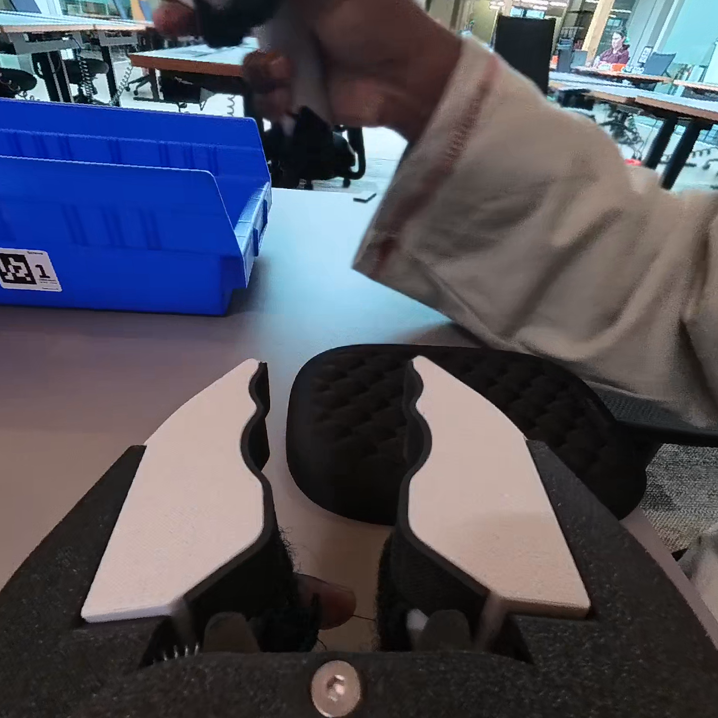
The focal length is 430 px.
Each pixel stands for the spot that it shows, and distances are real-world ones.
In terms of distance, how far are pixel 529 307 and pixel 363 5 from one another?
0.605 feet

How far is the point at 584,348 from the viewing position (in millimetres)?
284

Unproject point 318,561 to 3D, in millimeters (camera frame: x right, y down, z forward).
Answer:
(-17, 85, 172)

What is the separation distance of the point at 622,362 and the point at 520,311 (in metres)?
0.070

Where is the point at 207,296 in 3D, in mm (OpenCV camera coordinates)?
(-110, -44, 307)

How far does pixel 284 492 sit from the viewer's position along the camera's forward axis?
19.9 cm

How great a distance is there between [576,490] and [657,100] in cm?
299.2

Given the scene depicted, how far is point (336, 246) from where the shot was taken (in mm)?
462

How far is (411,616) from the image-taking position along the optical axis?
6.16 inches

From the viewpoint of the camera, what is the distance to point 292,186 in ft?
7.066

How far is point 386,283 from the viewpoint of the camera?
1.012ft

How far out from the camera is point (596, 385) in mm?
322

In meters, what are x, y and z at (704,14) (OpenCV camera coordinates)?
(3.871, -3.843, 5.332)

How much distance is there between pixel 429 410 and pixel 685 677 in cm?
6.1

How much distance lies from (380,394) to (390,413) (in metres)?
0.015

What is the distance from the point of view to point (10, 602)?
58 mm

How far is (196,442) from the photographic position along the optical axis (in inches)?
3.54
